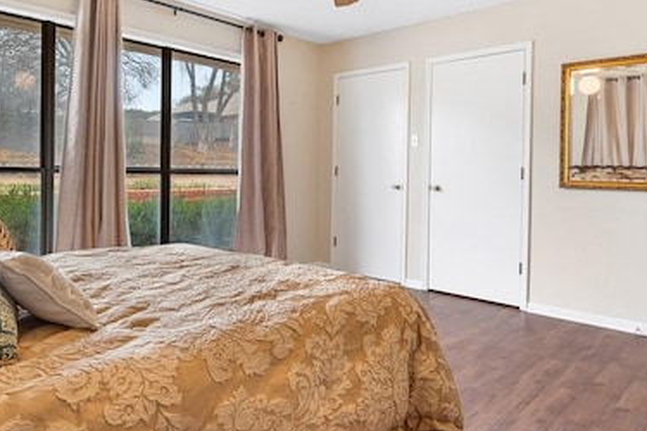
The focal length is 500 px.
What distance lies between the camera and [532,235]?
3906 millimetres

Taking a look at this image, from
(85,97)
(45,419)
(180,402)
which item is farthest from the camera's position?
(85,97)

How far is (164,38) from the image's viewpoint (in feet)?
12.8

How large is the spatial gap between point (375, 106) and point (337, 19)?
0.92 metres

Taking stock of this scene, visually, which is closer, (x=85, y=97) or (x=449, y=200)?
(x=85, y=97)

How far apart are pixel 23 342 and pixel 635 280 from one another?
3622 millimetres

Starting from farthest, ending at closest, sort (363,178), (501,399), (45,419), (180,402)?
1. (363,178)
2. (501,399)
3. (180,402)
4. (45,419)

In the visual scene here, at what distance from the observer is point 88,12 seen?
10.8 feet

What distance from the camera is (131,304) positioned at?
1.51 m

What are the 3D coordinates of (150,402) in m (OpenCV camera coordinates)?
(-0.36, 0.38, 1.06)

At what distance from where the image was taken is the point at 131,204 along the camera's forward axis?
3.93m

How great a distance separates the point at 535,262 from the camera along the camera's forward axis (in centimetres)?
390

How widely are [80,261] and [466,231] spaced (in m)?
3.12

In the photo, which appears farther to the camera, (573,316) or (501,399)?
(573,316)

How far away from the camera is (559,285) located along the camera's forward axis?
12.5 feet

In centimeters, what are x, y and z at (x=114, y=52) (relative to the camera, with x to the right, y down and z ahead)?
(-148, -116, 341)

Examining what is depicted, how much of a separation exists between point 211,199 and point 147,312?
315cm

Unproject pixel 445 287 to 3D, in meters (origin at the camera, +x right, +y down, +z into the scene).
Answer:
(1.07, 0.61, 4.46)

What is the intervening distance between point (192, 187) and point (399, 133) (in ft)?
6.48

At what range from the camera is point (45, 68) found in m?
3.29

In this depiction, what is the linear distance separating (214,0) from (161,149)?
4.23ft

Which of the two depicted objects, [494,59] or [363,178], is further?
[363,178]

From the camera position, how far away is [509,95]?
12.9ft
